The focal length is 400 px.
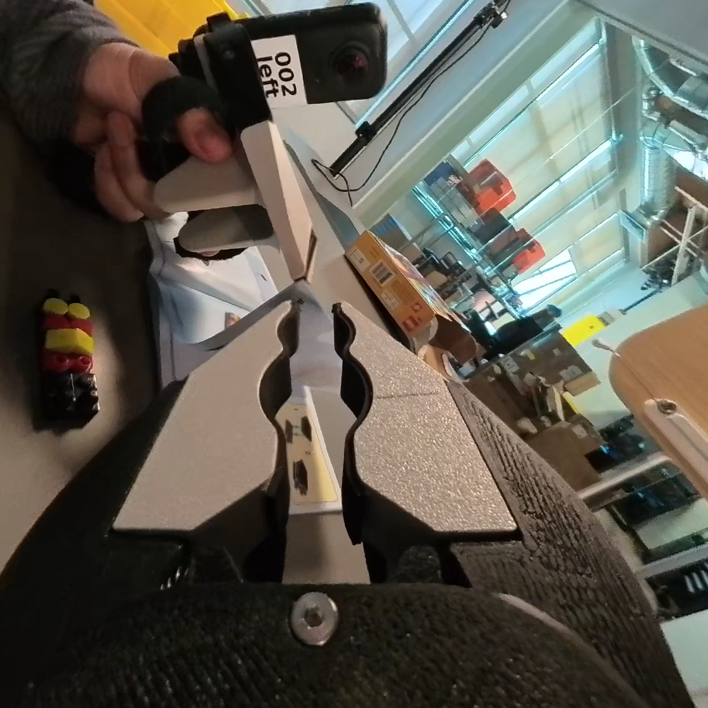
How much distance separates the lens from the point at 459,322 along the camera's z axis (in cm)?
55.7

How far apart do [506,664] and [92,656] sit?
4.8 centimetres

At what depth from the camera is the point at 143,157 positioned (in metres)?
0.177

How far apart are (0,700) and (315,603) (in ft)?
0.124

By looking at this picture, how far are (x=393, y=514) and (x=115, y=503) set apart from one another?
0.047m

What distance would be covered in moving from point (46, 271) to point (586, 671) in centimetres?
20.6

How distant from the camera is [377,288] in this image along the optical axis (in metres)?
0.512

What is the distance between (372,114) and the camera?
3.344 m

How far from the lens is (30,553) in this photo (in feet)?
0.190

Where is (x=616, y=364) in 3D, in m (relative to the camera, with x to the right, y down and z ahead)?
(0.240, 0.008, 0.393)

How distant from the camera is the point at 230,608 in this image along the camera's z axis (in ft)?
0.167

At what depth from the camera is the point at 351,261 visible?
0.536 m

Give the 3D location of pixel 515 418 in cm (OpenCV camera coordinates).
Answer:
(105.5, 41.8, 278.2)

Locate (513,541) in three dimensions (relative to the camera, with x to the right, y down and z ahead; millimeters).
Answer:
(25, 29, 67)

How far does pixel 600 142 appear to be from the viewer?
5039mm

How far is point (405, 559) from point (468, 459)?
2.5 centimetres

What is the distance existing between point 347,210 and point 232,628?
0.782 meters

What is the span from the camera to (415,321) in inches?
18.95
